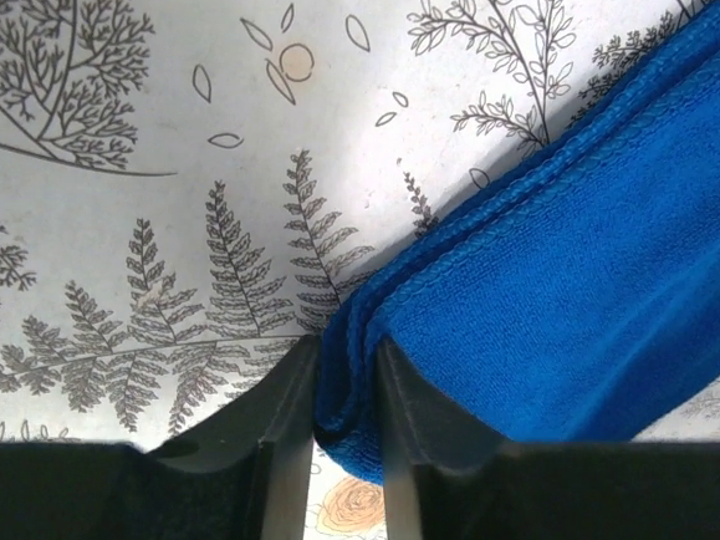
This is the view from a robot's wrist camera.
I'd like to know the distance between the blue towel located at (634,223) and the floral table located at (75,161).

6.0 in

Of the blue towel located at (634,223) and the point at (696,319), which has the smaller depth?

the blue towel located at (634,223)

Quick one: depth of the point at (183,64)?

4.0 in

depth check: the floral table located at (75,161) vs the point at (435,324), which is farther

the point at (435,324)

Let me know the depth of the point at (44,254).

4.3 in

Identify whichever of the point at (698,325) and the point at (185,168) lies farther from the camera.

the point at (698,325)

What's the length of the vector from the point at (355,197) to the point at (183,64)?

1.9 in

